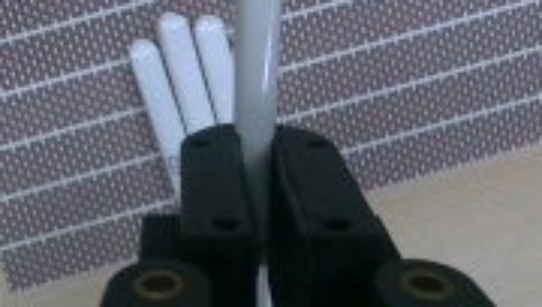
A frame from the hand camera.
[INFO] more remote of the point at x=474, y=88 and the point at x=365, y=248: point at x=474, y=88
[INFO] estimated depth of the point at x=359, y=67 (cm): 17.2
[INFO] viewer distance to the point at x=534, y=296 (cm): 19.6
[INFO] the point at x=504, y=28 camera range (cm): 17.8
